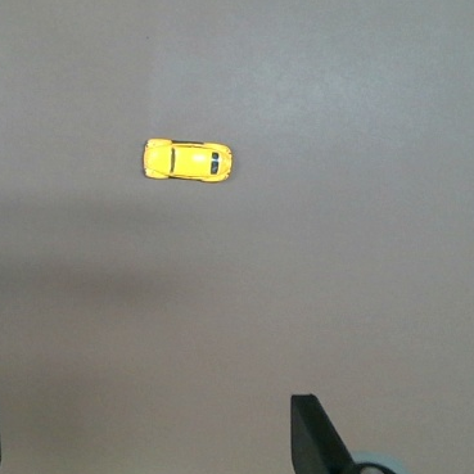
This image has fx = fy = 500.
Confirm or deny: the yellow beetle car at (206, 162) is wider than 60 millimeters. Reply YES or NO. NO.
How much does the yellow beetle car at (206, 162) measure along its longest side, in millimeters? 103 millimeters.
